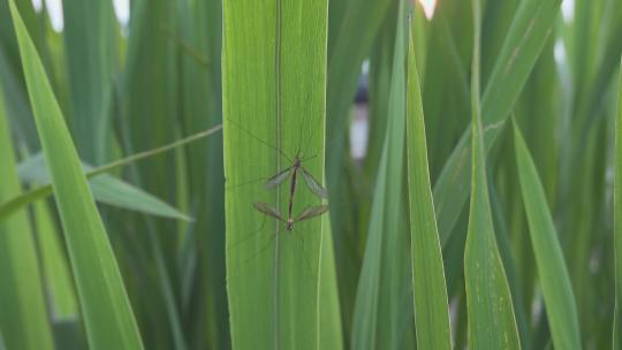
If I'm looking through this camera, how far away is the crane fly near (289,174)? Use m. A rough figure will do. 0.32m
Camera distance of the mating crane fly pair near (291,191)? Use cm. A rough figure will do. 32cm
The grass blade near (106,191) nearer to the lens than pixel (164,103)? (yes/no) yes
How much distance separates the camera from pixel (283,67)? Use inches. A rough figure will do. 12in
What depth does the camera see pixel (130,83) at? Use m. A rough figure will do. 0.51m
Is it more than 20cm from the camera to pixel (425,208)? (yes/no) yes
